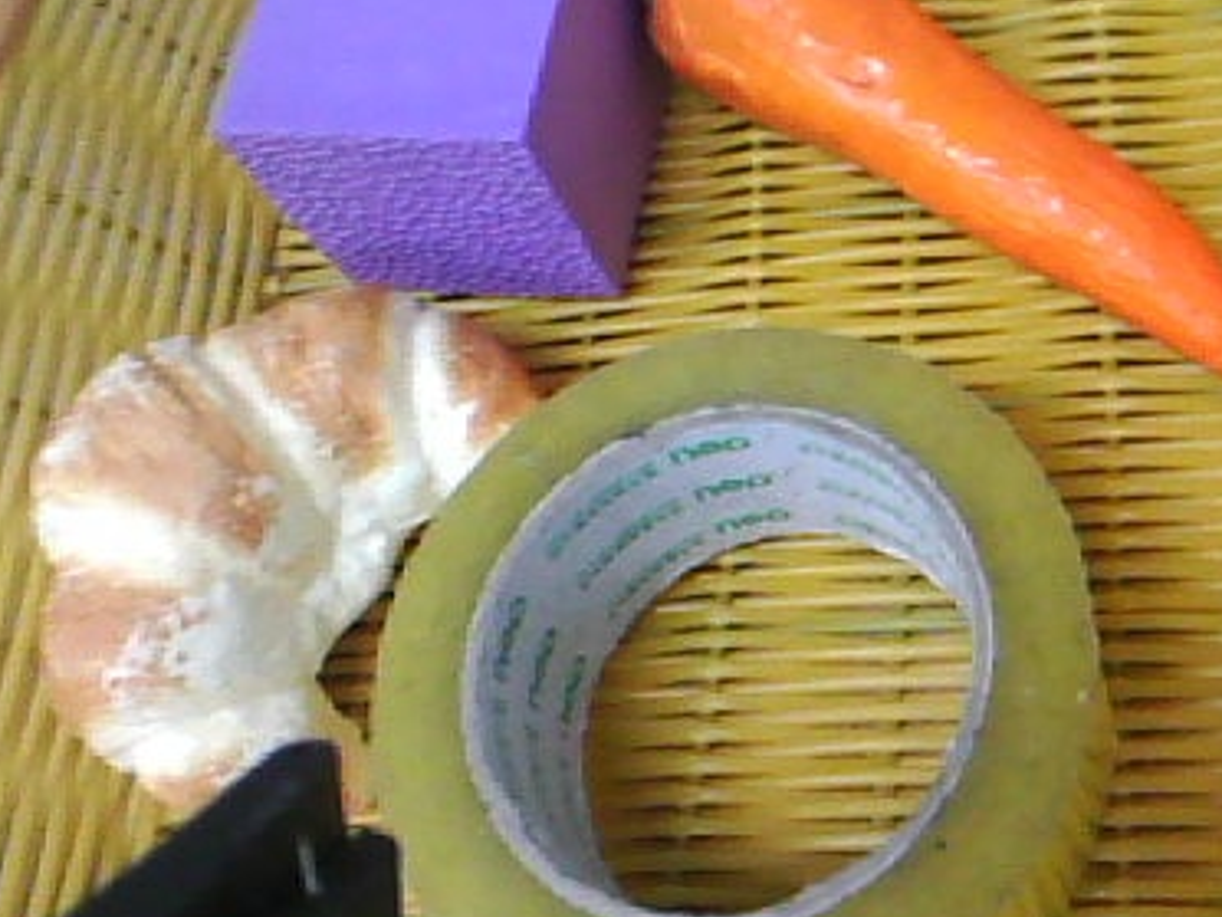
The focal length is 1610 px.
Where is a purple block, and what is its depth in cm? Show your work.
Pixel: (438, 83)
Edges: (228, 82), (655, 82)
Size in the image = 655 - 228 = 427 px
Physical size ~ 8.2 cm
Depth = focal length * physical size / size in the image = 1610 * 8.2 / 427 = 30.9 cm
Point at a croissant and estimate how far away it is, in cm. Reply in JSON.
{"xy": [228, 520], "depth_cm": 27.7}
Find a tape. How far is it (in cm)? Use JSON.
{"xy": [753, 688], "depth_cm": 29.7}
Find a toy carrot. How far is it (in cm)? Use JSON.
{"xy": [931, 96], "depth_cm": 29.8}
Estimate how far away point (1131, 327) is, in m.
0.30
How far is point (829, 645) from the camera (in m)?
0.30
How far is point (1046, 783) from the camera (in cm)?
22.5
